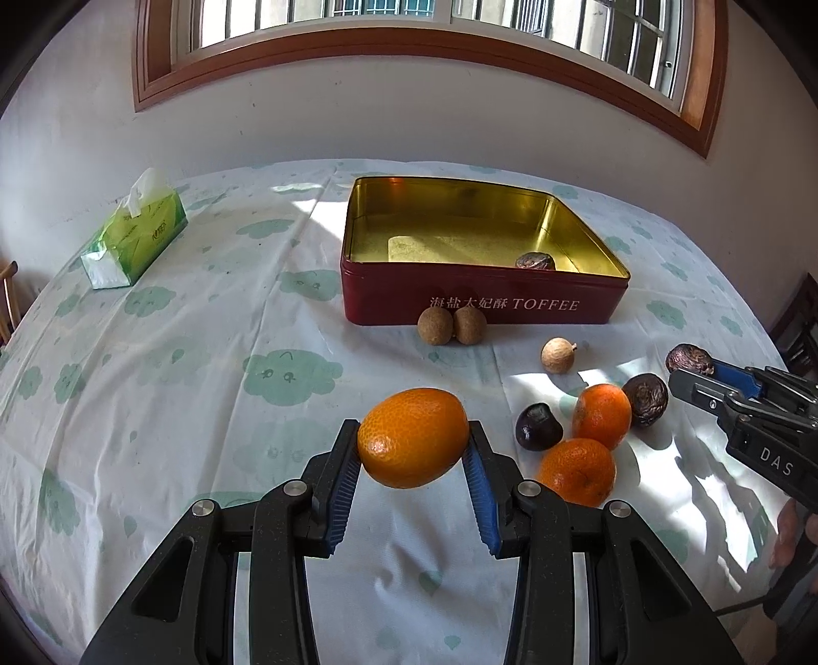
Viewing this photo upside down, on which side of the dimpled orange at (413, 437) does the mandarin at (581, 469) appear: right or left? Left
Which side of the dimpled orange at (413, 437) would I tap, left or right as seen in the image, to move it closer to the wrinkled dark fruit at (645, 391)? Left
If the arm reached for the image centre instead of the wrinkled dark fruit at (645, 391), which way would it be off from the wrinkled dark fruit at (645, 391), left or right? Left
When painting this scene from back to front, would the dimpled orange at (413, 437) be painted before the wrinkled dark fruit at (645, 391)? No
